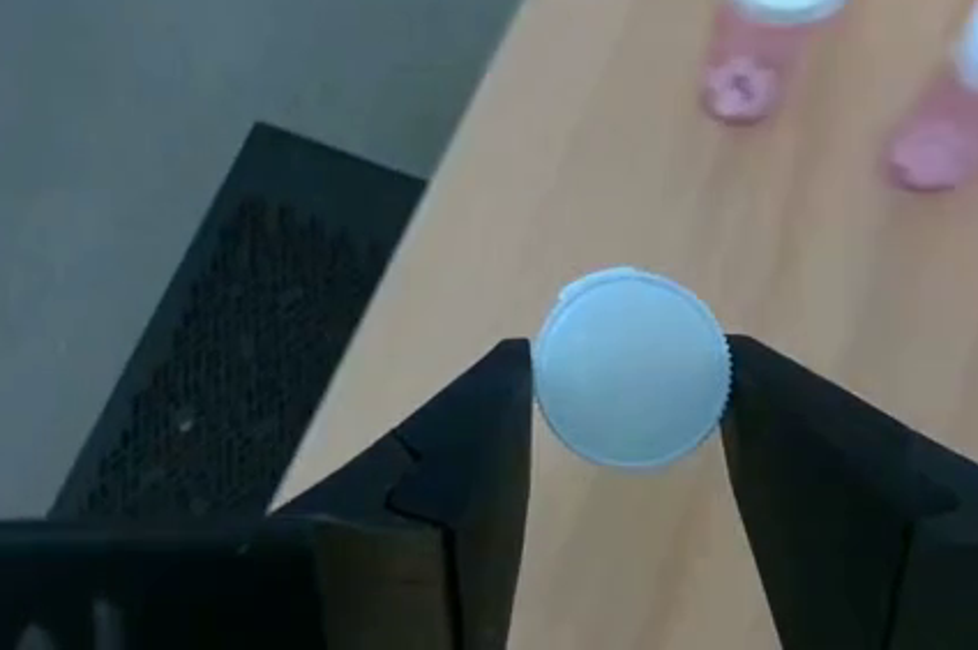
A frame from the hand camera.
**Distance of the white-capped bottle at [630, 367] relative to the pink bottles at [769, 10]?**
Straight line: 9.4 centimeters.

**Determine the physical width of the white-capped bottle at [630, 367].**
About 2.5 centimeters across.

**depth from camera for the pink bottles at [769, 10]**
The camera is 15.6 centimeters from the pink bottles at [769, 10].

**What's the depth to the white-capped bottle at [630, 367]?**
I'd say 9.7 centimeters.

